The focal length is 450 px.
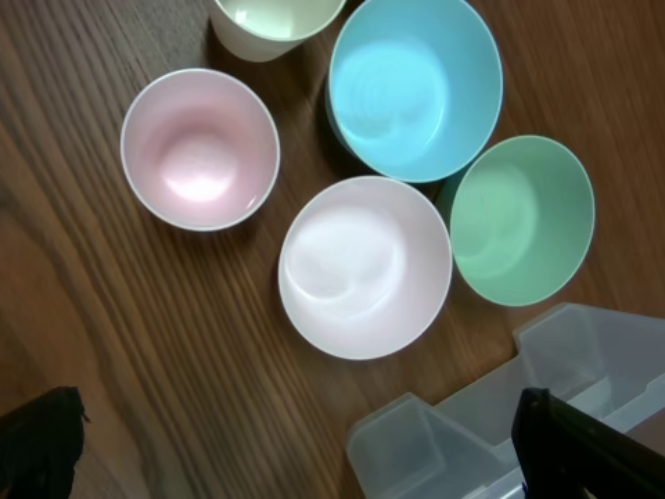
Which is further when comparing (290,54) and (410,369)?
(410,369)

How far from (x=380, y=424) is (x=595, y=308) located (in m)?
0.199

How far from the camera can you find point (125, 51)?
0.885ft

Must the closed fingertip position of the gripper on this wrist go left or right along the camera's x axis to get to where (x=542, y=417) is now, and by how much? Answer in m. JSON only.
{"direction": "right", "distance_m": 0.047}

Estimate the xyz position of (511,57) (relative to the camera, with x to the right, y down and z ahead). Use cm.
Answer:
(13.8, -14.8, 35.5)

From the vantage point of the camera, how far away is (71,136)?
0.875ft

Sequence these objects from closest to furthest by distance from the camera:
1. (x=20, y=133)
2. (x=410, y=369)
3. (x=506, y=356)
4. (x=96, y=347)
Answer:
(x=20, y=133), (x=96, y=347), (x=410, y=369), (x=506, y=356)

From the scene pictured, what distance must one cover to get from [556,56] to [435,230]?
189 mm

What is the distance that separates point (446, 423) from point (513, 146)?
203 mm

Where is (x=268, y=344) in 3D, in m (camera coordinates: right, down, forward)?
(-0.047, 0.069, 0.325)

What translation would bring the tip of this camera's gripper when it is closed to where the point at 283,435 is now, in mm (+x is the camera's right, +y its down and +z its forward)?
(-30, 107, 243)

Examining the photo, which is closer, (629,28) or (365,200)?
(365,200)

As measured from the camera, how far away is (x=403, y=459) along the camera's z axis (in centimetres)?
32.9

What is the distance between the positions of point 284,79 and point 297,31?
3.2cm

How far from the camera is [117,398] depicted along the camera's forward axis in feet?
0.975

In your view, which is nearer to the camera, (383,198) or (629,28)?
(383,198)

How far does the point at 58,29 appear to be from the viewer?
25.7 centimetres

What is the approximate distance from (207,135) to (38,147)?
10.3cm

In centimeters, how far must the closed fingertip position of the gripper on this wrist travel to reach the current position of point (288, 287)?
21.9

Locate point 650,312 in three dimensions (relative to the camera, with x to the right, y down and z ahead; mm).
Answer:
(295, 59, 437)

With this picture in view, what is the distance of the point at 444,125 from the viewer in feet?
1.094

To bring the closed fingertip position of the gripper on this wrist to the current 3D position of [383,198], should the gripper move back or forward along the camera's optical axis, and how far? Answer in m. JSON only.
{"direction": "forward", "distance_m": 0.211}

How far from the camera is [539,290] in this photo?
34.2 centimetres

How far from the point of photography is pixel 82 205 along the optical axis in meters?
0.274

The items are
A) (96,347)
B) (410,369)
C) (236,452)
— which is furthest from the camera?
(410,369)

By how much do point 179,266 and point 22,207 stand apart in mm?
102

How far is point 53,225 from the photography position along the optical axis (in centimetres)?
27.1
